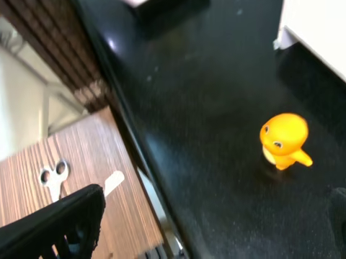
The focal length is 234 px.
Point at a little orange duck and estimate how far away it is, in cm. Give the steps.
Pixel: (286, 140)
Edges: (262, 144), (306, 138)
Apparent size = √((306 - 262)² + (144 - 138)²) = 44 px
Physical size ≈ 5.9 cm
Distance = focal length · physical size / apparent size = 234 · 5.9 / 44 = 31.4 cm
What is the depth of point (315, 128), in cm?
46.8
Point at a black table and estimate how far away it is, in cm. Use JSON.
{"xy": [214, 93], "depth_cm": 53.3}
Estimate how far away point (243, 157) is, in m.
0.456
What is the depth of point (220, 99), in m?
0.525
